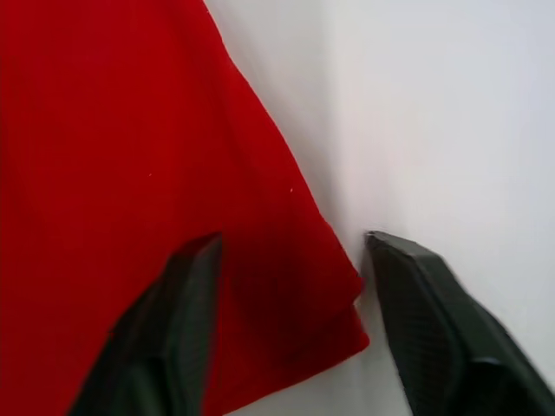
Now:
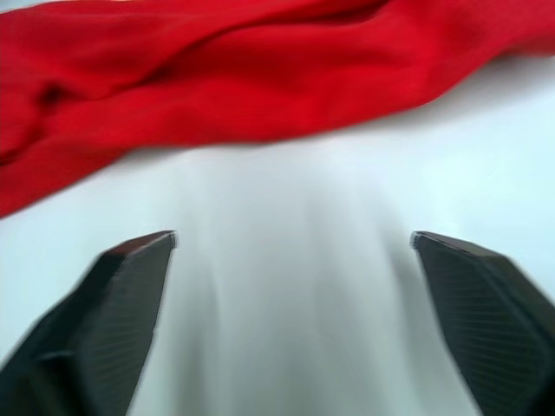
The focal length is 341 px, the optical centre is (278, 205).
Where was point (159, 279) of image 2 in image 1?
on the gripper
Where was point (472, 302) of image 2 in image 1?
on the gripper
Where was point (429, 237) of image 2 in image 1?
on the gripper
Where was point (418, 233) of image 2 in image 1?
on the gripper
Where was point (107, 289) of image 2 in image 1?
on the gripper
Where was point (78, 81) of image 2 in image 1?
out of view
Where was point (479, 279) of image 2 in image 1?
on the gripper
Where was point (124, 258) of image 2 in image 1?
on the gripper
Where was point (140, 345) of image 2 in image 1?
on the gripper
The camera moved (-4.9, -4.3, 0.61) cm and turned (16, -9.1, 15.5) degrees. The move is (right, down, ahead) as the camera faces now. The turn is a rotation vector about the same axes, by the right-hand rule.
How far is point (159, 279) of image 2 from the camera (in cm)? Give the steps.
Match in image 1: it moves with the camera, so can't triangulate
Depth by eye ≈ 9.0 cm
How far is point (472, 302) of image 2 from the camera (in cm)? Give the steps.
Match in image 1: it moves with the camera, so can't triangulate
Depth by eye ≈ 7.2 cm
